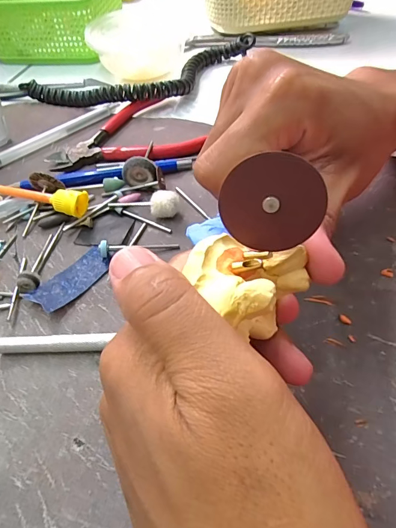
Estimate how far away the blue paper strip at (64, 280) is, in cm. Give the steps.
Edge pixels: (38, 305), (106, 258)
Physical size parallel to the image plane: about 4.6 cm
Size in the image = sqrt((106 - 38)^2 + (305 - 258)^2) = 83 px
Focal length: about 380 px
Depth = focal length * physical size / size in the image = 380 * 4.6 / 83 = 21.1 cm
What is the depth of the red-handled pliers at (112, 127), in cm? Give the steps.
Edge pixels: (46, 160), (204, 141)
Physical size parallel to the image plane: about 12.3 cm
Size in the image = sqrt((204 - 46)^2 + (160 - 141)^2) = 159 px
Depth = focal length * physical size / size in the image = 380 * 12.3 / 159 = 29.4 cm
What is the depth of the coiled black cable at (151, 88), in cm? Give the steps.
Edge pixels: (25, 96), (255, 45)
Physical size parallel to the image plane: about 21.8 cm
Size in the image = sqrt((255 - 25)^2 + (96 - 45)^2) = 236 px
Depth = focal length * physical size / size in the image = 380 * 21.8 / 236 = 35.1 cm
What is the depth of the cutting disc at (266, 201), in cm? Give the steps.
Edge pixels: (218, 201), (327, 201)
Physical size parallel to the image plane: about 3.5 cm
Size in the image = 327 - 218 = 109 px
Depth = focal length * physical size / size in the image = 380 * 3.5 / 109 = 12.2 cm
